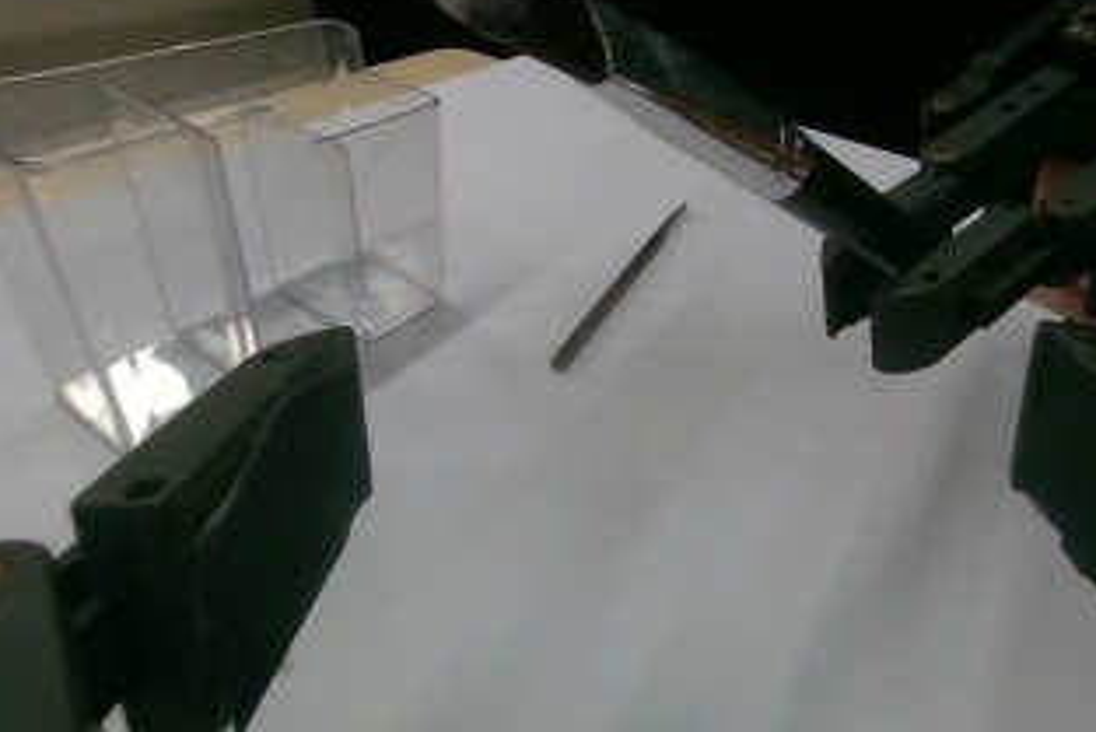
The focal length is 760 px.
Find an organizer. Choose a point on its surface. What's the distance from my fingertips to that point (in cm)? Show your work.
Where the fingertips would meet: at (682, 362), depth: about 11.4 cm
Organizer: at (201, 180), depth: about 20.1 cm
Forward = object depth - fingertip depth = 20.1 - 11.4 = 8.7 cm
Right of the fingertips: about -12.0 cm
Down from the fingertips: about -4.3 cm
Distance = sqrt(forward^2 + right^2 + down^2) = sqrt(8.7^2 + (-12.0)^2 + (-4.3)^2) = 15.4 cm
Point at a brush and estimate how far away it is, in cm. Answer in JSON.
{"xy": [526, 5], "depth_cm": 7.8}
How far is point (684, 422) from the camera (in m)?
0.268
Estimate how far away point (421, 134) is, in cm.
26.0
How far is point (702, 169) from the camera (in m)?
0.442
